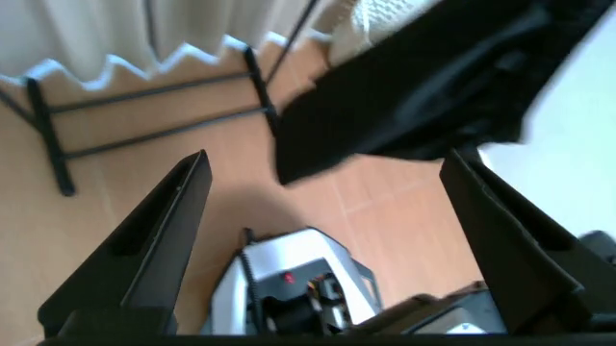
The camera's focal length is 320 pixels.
- Which is nearer in depth, point (310,36) or point (173,152)?
= point (173,152)
- Depth-wise, how much farther is point (260,35) than point (308,308)? In cm, please.
= 24.2
- Has point (317,298) got more than 60 cm of space between it and the camera?
= yep
- Please determine how far apart point (304,296) and point (308,308) are. In cm, please.
= 4.0
